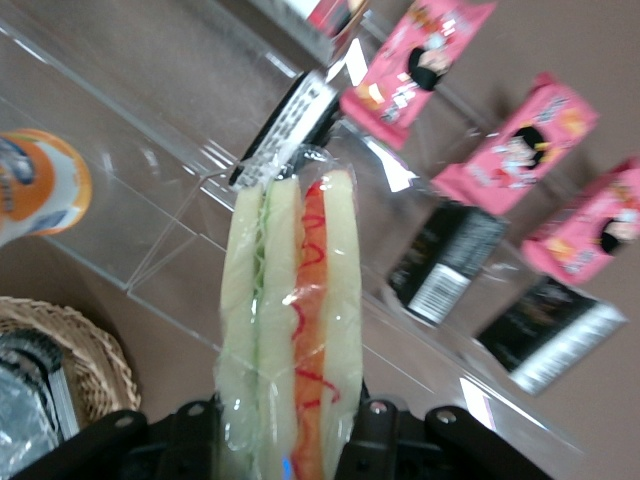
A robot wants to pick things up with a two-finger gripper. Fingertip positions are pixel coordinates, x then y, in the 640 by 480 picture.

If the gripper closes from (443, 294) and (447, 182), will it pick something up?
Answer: No

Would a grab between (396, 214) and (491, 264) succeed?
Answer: Yes

